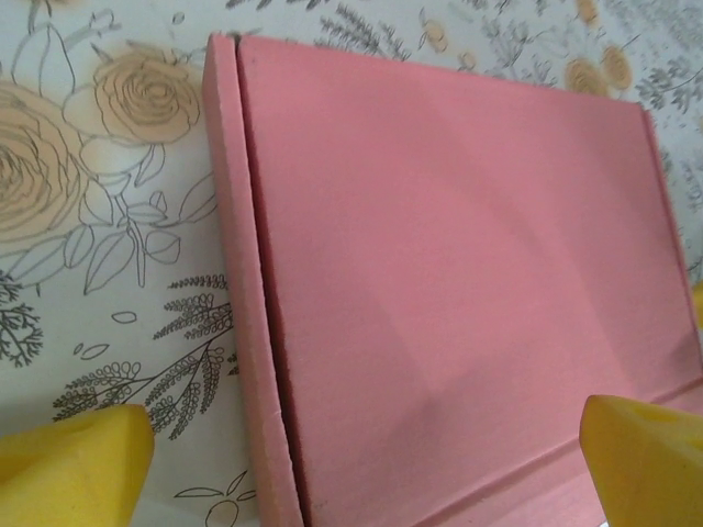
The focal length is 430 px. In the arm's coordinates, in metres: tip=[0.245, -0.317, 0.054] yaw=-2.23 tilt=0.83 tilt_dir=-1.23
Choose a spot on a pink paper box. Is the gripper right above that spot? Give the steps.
Pink paper box: at (455, 262)
Spot straight below the gripper: (342, 415)
Gap right in the picture: about 0.038 m
Gap up in the picture: about 0.041 m
Picture right, in the arm's axes = (cos(yaw), sin(yaw)) = (cos(-2.23), sin(-2.23)) = (-0.612, -0.790)
Picture up, in the arm's axes = (-sin(yaw), cos(yaw)) = (0.790, -0.612)
Move = gap right * picture right + gap up * picture up = 0.038 * (-0.612, -0.790) + 0.041 * (0.790, -0.612) = (0.009, -0.055) m
Goal = tip + move = (0.245, -0.317) + (0.009, -0.055) = (0.254, -0.372) m
Distance to move = sqrt(0.009^2 + (-0.055)^2) = 0.056 m
Lined up (within 0.02 m)? 0.056 >= 0.02, so no
